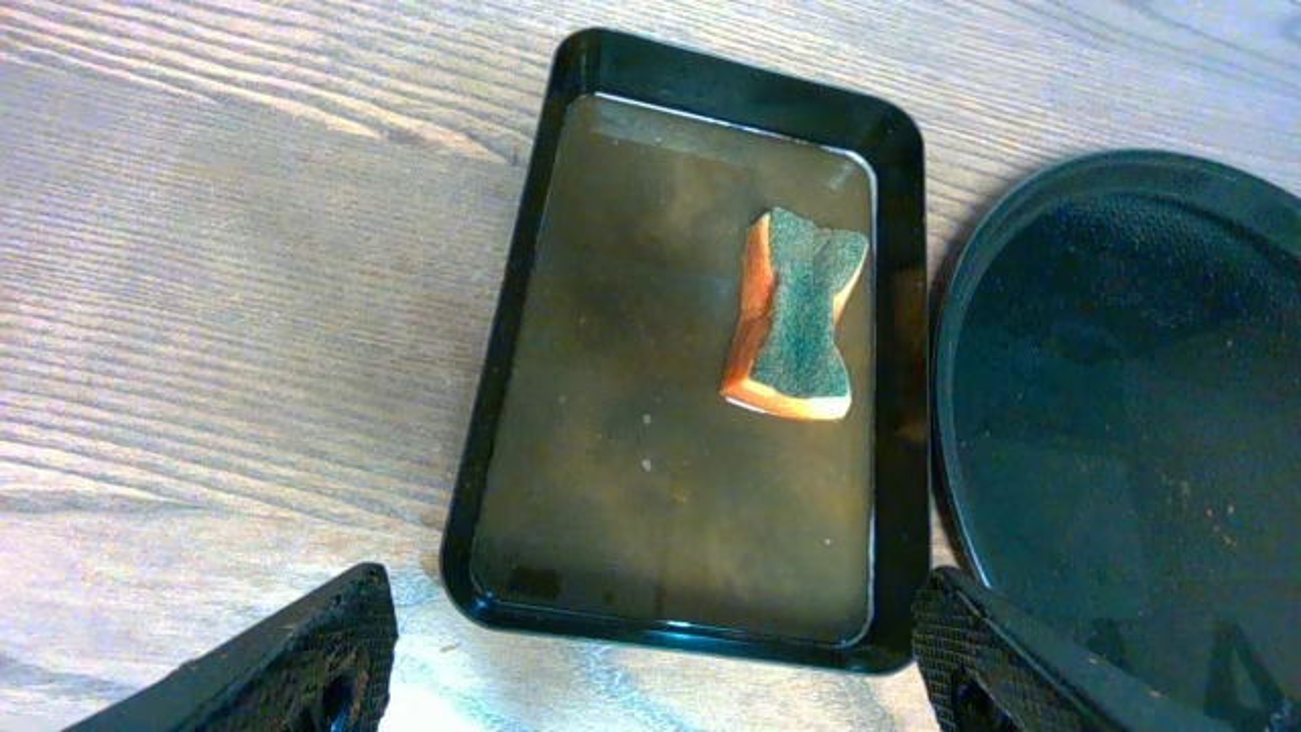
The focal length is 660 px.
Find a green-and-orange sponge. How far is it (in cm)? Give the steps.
Pixel: (799, 316)
Opposite edges: (782, 417), (815, 225)
Size in the image = √((815 - 782)² + (417 - 225)²) = 195 px
True size ≈ 9.4 cm
Distance = focal length × true size / size in the image = 660 × 9.4 / 195 = 31.8 cm
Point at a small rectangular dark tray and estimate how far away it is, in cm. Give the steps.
Pixel: (692, 367)
Opposite edges: (666, 647), (778, 76)
Size in the image = √((778 - 666)² + (647 - 76)²) = 582 px
True size ≈ 27.4 cm
Distance = focal length × true size / size in the image = 660 × 27.4 / 582 = 31.1 cm
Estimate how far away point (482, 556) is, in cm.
26.7
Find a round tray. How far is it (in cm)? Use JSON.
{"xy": [1139, 407], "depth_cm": 35.1}
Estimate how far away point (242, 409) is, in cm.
26.7
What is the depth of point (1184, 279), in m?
0.386
